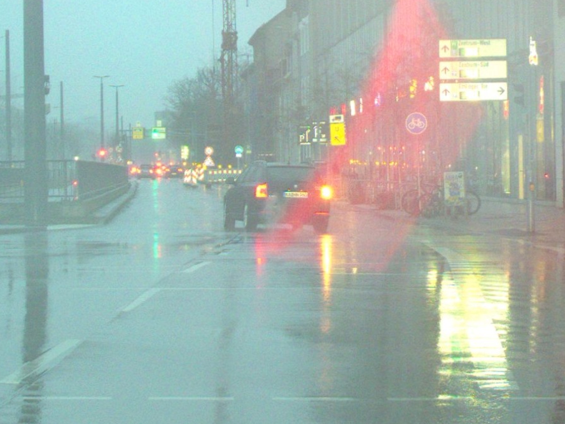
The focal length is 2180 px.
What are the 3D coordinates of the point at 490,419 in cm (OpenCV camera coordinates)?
(542, 534, 5673)

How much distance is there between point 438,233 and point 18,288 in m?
25.1

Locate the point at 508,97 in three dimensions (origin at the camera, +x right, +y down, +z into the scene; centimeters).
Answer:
(586, -297, 5667)

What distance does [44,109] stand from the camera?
45.6 m

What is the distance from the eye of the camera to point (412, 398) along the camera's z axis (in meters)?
56.7

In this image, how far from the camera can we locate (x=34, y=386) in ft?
45.2

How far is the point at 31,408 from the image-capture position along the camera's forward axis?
12.8 m

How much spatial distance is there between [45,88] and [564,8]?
1650 cm

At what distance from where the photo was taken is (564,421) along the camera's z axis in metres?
56.4

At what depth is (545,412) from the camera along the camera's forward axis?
56465 mm

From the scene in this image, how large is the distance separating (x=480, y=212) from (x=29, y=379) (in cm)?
4311

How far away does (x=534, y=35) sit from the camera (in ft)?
185

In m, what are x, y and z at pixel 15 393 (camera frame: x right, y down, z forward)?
(-1.62, 1.09, 13.24)

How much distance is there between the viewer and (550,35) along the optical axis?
186 ft

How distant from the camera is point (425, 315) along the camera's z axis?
187ft

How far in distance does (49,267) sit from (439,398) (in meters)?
24.8
